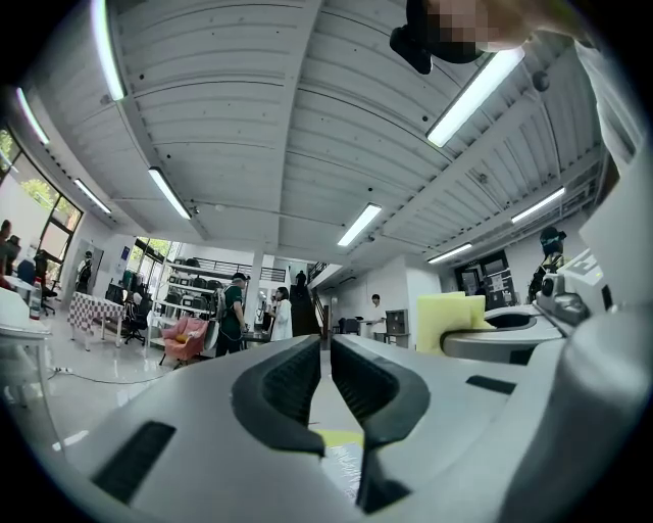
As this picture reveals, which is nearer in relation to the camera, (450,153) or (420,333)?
(420,333)

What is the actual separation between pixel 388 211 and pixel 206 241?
4239 mm

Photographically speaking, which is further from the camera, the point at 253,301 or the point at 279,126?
the point at 253,301

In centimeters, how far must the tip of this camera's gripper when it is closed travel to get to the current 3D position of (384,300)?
459.6

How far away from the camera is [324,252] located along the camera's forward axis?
418.9cm

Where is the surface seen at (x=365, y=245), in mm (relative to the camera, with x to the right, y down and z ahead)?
(932, -362, 3561)

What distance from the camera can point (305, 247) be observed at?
4040mm

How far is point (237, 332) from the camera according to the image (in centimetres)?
184.2

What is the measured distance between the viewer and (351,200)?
234.4 centimetres

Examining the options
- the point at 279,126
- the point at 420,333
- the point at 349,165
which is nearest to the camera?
the point at 420,333

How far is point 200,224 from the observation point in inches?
113.91

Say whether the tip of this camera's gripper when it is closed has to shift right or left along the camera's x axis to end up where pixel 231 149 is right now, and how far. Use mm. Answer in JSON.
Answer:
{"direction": "left", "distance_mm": 1161}

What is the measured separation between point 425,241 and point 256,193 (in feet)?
12.518

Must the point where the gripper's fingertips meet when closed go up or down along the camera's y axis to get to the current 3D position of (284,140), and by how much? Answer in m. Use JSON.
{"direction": "up", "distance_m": 1.259}

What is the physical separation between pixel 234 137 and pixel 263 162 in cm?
47.7

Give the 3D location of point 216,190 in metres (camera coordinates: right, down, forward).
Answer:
(-1.763, -1.137, 2.052)

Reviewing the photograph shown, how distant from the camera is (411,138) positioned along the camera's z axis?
128.6cm

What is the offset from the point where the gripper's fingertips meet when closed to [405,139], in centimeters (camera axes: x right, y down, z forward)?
(85.5, -137.9, 120.2)

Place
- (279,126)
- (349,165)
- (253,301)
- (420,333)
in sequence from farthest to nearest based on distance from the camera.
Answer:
(253,301), (349,165), (279,126), (420,333)

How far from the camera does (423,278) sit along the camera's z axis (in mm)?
3847

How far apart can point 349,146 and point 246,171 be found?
4.522ft

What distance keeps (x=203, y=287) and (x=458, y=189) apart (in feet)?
16.251

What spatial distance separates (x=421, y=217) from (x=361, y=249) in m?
1.591

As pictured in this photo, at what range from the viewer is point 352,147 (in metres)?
1.497

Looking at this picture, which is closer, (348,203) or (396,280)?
(348,203)

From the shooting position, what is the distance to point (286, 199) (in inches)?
92.54

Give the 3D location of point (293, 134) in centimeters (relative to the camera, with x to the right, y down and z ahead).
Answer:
(-35.1, -135.3, 135.5)
